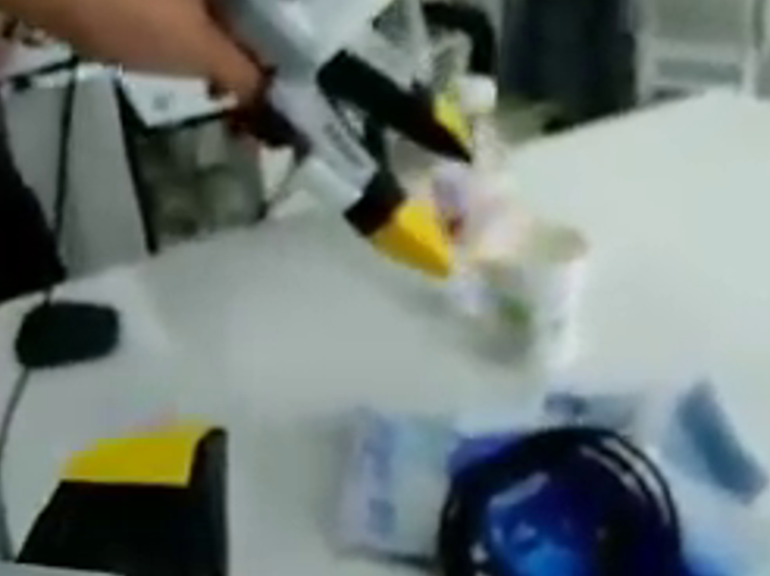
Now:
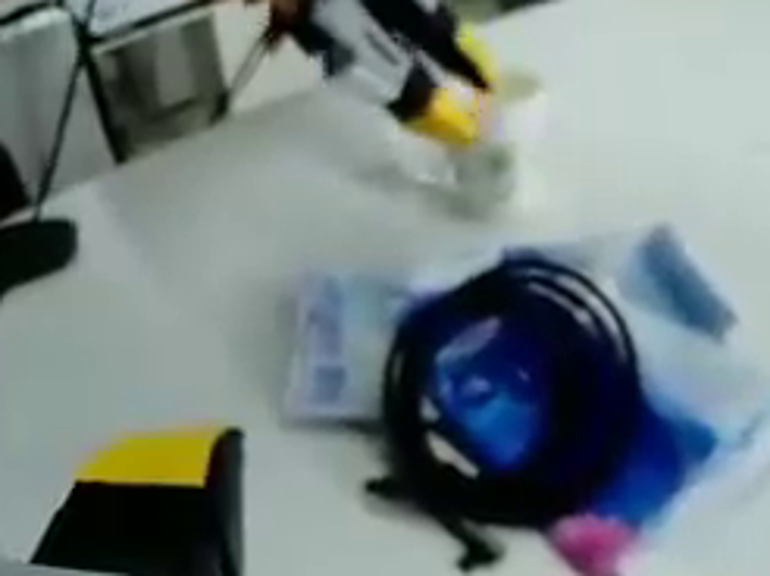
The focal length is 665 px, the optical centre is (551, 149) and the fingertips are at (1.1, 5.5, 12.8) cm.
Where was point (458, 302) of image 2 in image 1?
[511, 456]
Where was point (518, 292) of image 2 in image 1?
[568, 454]
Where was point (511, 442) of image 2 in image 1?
out of view
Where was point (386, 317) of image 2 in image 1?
[440, 462]
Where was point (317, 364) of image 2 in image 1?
[370, 496]
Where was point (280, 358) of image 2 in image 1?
[332, 485]
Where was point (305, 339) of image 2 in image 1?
[358, 470]
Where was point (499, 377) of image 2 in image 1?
[545, 525]
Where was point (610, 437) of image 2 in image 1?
out of view
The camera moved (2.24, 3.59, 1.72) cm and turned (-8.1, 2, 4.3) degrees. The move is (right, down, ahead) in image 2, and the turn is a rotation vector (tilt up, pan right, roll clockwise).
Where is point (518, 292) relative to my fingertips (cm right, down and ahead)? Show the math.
Match in image 1: (568, 454)
Lens distortion: too large to triangulate
Depth ≈ 27.8 cm
Right of the camera = (x - centre x) × depth / focal length = (518 - 551) × 27.8 / 665 = -1.4 cm
Down from the camera = (y - centre y) × depth / focal length = (292 - 149) × 27.8 / 665 = 6.0 cm
Offset = (right, down, depth) - fingertips = (-1.4, 6.0, 27.8) - (1.1, 5.5, 12.8) = (-2.5, 0.5, 15.0) cm
Between the fingers? no
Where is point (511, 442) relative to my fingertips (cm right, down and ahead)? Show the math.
Match in image 1: out of view, so can't triangulate
Depth ≈ 25.3 cm
Right of the camera ≈ -1.6 cm
Down from the camera ≈ 12.0 cm
Offset = (right, down, depth) - fingertips = (-1.6, 12.0, 25.3) - (1.1, 5.5, 12.8) = (-2.7, 6.5, 12.5) cm
Between the fingers? no
